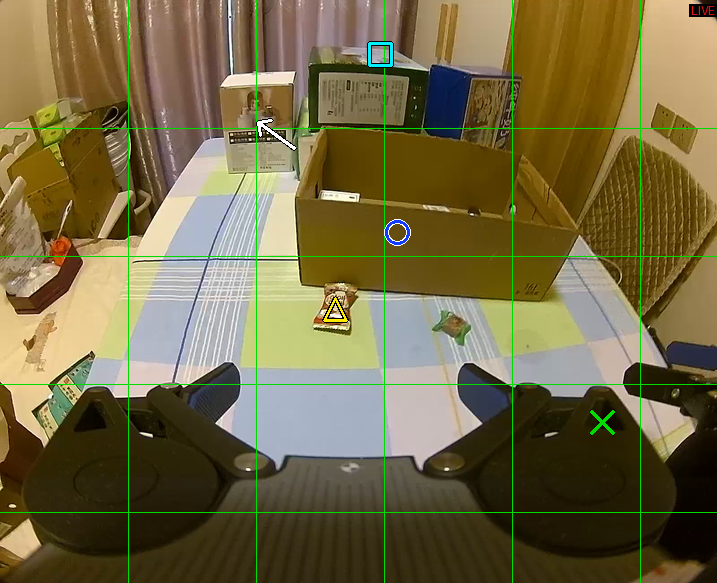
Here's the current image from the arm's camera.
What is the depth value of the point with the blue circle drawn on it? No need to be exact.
about 14 inches

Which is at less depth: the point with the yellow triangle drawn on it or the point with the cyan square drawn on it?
the point with the yellow triangle drawn on it

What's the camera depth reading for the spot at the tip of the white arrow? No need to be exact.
about 22 inches

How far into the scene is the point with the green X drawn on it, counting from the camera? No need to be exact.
about 3 inches

